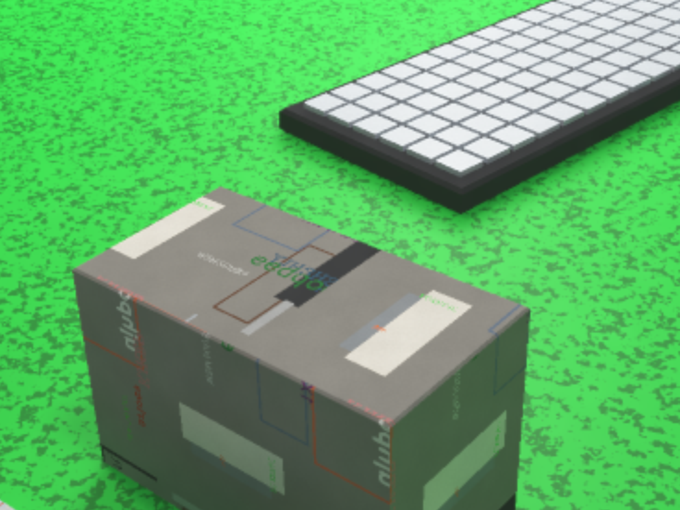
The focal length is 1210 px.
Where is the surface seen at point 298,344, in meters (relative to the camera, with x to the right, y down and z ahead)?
(-0.012, 0.026, 0.344)

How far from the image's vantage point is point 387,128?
0.608 meters

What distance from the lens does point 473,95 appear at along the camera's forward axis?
0.640 metres

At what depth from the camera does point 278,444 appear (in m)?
0.349

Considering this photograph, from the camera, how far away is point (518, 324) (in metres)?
0.355

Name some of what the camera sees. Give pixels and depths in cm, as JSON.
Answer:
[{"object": "keyboard", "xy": [536, 85], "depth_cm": 65.0}, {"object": "box", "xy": [309, 398], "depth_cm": 33.0}]

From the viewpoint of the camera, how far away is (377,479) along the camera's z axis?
12.82 inches

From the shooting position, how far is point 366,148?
0.599m

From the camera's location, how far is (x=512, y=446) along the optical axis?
1.250 feet

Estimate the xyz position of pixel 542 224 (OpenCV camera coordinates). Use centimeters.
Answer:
(9.2, -1.4, 55.8)

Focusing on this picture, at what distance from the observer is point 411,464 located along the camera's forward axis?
0.329 m
